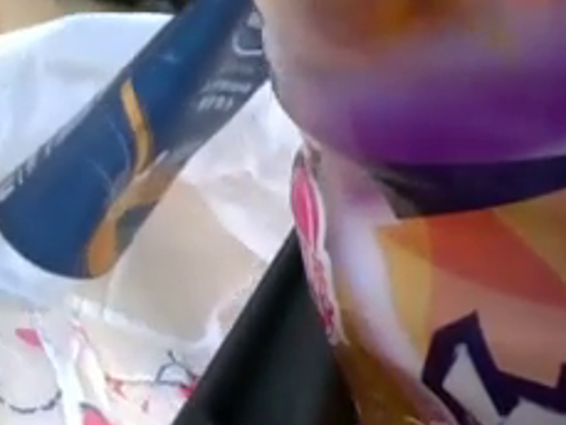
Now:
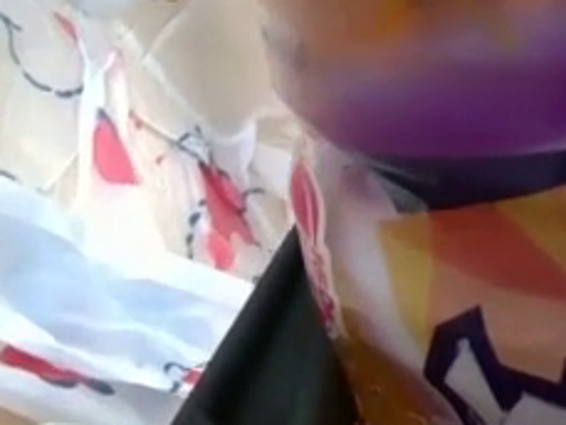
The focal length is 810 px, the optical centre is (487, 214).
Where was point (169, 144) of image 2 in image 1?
[149, 386]
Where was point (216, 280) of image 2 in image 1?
out of view
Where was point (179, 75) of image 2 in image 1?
[137, 313]
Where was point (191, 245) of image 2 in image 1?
out of view
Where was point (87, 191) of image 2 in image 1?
out of view
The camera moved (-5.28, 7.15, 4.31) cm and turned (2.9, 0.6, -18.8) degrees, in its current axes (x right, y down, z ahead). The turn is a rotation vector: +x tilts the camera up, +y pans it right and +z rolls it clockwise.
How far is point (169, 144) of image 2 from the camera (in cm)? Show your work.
Match in image 1: (149, 386)
Lens distortion: small
With the camera's turn undone = (149, 386) rotated by (-2.9, -0.6, 18.8) degrees = (92, 308)
Parallax in y = 308 − 144 = 164 px
Pixels from centre = 308 − 214 = 94 px
Depth = (focal length × move down − pixels from centre × move ahead) ÷ parallax = (810 × 7.15 − 94 × 4.31) ÷ 164 = (5791.5 − 405.14) ÷ 164 = 5386.36 ÷ 164 = 32.8 cm
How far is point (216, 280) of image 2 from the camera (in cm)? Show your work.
Match in image 1: out of view, so can't triangulate
Depth ≈ 24.3 cm
